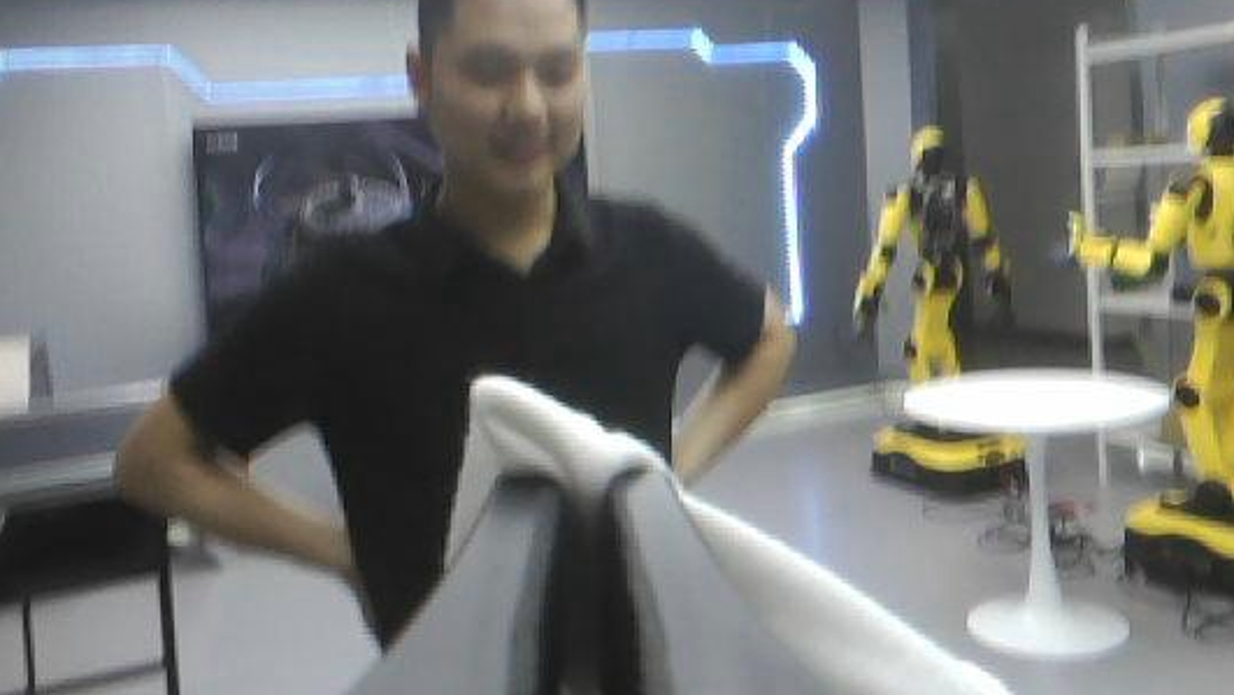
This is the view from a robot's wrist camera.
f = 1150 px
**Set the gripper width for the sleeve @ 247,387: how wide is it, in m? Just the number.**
0.138

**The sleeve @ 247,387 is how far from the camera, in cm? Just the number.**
99.3

